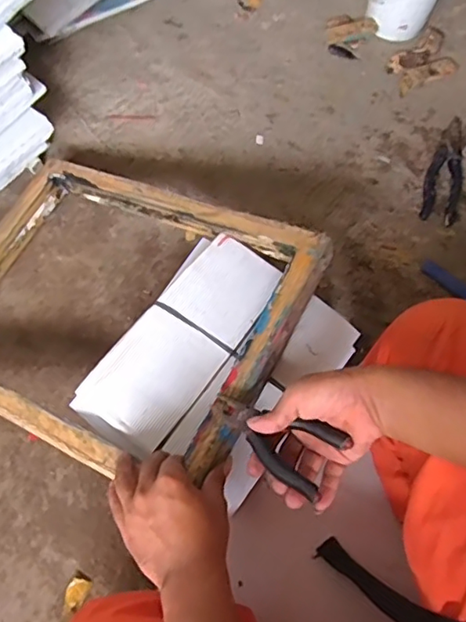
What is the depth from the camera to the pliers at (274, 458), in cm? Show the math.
Opposite edges: (219, 395), (316, 501)
True size parallel to the image plane ~ 14.1 cm
Size in the image = sqrt((316 - 219)**2 + (501 - 395)**2) = 144 px
Focal length ~ 570 px
Distance = focal length * true size / size in the image = 570 * 14.1 / 144 = 55.8 cm
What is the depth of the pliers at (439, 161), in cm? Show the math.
Opposite edges: (459, 117), (444, 224)
True size parallel to the image plane ~ 17.3 cm
Size in the image = sqrt((459 - 444)**2 + (224 - 117)**2) = 108 px
Distance = focal length * true size / size in the image = 570 * 17.3 / 108 = 91.3 cm
